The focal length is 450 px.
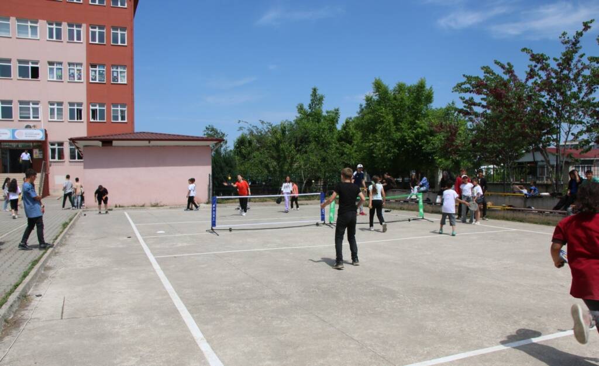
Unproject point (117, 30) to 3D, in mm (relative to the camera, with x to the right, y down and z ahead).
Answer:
(-16461, -13810, 40938)

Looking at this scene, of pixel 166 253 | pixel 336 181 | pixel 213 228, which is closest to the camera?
pixel 166 253

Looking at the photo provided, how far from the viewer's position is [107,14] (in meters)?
40.5

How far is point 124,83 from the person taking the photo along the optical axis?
41031mm

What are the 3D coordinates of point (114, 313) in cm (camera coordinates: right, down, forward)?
(-240, 169, 584)

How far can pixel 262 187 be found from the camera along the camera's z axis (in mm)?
33250

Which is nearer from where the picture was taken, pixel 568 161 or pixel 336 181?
pixel 568 161

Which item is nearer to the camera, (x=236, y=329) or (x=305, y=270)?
(x=236, y=329)

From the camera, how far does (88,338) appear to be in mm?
4941

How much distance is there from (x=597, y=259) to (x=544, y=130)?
1647 centimetres

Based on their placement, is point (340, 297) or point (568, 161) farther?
point (568, 161)

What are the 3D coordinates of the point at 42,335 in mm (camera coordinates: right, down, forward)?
(-2890, 1717, 5090)

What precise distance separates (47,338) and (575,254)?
5447mm

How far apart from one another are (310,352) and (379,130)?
1348 inches

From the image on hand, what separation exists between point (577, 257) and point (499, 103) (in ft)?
55.4

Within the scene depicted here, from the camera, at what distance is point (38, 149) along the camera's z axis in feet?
126

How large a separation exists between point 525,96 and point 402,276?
1395 centimetres

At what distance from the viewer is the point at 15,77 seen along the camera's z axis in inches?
1491

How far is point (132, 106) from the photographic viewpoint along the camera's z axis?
136 ft

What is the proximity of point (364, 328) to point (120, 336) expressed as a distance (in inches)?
108

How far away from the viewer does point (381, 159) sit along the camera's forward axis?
37.6 metres

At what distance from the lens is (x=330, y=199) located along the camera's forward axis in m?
9.25

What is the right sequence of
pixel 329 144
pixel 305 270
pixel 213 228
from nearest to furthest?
1. pixel 305 270
2. pixel 213 228
3. pixel 329 144
